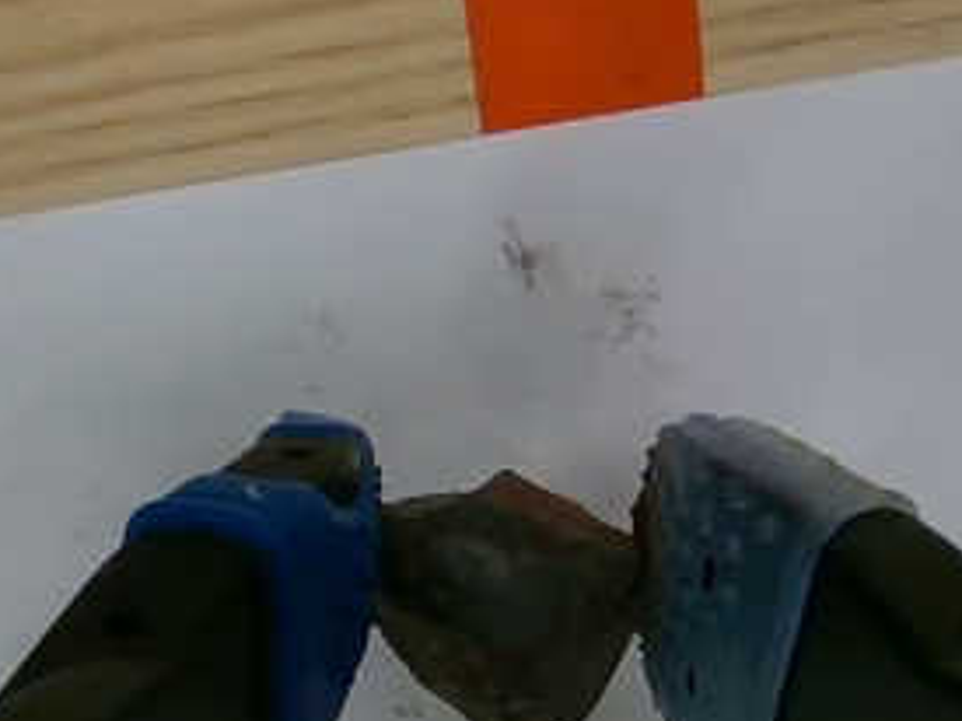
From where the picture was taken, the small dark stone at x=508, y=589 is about 13.3 centimetres away.
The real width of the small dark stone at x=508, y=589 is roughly 2.7 centimetres.
